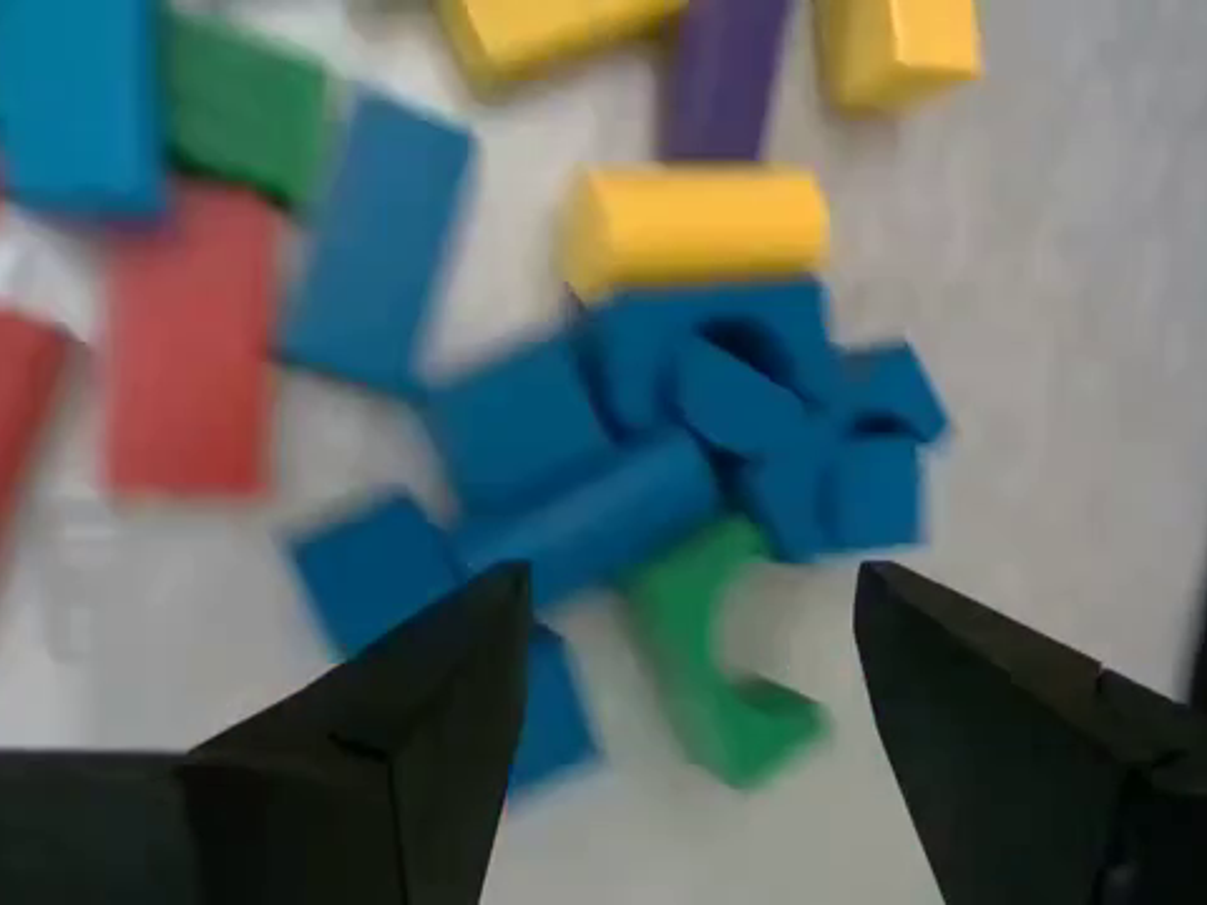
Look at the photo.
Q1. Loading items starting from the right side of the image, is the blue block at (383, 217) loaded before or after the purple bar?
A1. After

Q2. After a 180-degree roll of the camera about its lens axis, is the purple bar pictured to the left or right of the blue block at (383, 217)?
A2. Left

